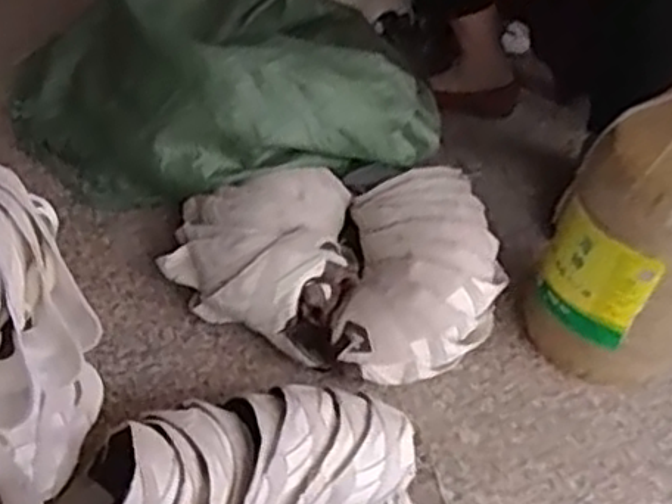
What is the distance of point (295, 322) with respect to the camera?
1.102 metres

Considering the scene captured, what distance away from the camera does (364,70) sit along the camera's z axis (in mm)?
1164

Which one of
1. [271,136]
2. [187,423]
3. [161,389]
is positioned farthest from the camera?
[271,136]

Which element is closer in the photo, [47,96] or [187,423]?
[187,423]

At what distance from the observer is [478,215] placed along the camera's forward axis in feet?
3.911

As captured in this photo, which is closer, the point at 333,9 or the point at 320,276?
the point at 320,276

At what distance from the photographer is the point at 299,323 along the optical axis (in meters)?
1.128

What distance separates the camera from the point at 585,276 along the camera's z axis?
112.3cm

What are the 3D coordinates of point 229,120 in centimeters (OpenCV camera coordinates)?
(-13.5, -16.3, 111.9)

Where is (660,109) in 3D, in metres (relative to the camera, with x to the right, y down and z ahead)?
(0.343, -0.150, 1.063)

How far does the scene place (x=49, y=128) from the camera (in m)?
1.285

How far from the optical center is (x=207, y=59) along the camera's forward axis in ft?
3.670

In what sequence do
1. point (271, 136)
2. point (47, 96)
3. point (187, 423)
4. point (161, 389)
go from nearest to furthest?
point (187, 423) < point (161, 389) < point (271, 136) < point (47, 96)

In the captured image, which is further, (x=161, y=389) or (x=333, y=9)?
(x=333, y=9)

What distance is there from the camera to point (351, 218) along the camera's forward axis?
4.047 feet

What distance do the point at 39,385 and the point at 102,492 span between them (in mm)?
181

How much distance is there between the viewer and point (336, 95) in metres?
1.161

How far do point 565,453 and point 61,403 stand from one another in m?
0.614

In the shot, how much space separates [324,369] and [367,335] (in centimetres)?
7.6

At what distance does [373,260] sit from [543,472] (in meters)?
0.318

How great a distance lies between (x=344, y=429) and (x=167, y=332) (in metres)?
0.313

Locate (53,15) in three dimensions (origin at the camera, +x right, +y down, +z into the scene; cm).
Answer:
(-55.2, -46.3, 172.4)

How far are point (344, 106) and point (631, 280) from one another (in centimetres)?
39.6
